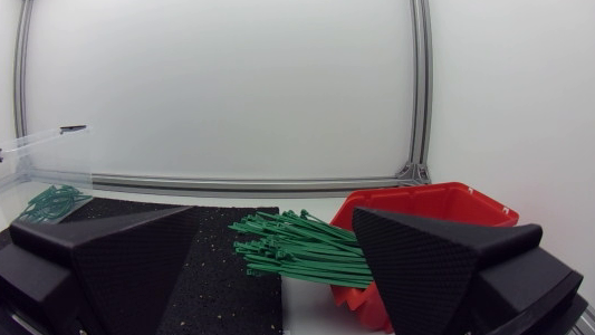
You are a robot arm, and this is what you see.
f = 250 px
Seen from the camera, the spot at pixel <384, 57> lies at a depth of 0.577 m.
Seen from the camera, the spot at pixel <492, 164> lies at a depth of 0.372 m.
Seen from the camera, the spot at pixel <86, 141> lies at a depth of 0.430 m.
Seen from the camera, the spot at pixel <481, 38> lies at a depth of 0.348 m.
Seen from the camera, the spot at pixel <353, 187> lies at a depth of 0.625 m.
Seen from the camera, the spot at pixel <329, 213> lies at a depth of 0.535 m.
